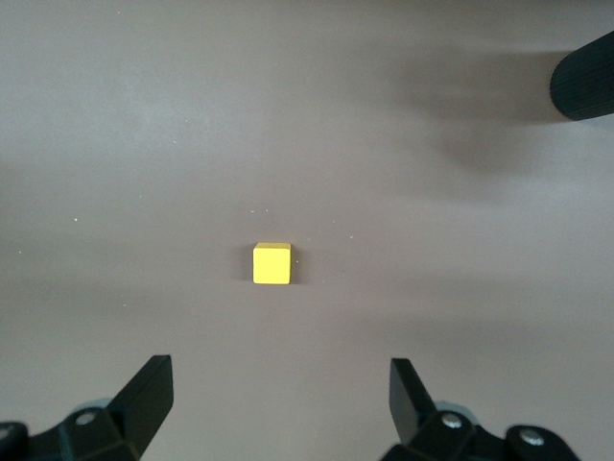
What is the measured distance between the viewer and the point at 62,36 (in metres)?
0.516

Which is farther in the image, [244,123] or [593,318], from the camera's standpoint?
[593,318]

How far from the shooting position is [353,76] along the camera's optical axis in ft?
1.705

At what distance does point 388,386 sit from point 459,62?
495 millimetres

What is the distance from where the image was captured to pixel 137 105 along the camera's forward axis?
528mm

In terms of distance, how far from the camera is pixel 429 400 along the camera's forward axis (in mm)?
117

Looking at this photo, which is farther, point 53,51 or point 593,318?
point 593,318

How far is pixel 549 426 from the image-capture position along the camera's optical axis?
0.595m

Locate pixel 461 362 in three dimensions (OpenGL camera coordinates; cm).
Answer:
(24.0, -20.5, -58.0)

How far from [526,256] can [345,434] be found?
39.8 centimetres

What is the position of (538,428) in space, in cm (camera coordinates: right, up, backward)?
(6.1, -5.3, -9.8)

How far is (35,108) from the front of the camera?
20.86 inches

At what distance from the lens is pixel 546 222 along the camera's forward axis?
0.547 m

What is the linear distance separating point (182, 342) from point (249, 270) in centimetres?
15.9

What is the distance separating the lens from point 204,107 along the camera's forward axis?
52.8cm

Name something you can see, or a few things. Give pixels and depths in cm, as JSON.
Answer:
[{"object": "block", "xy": [271, 263], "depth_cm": 50.8}]

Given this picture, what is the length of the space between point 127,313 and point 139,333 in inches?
1.46
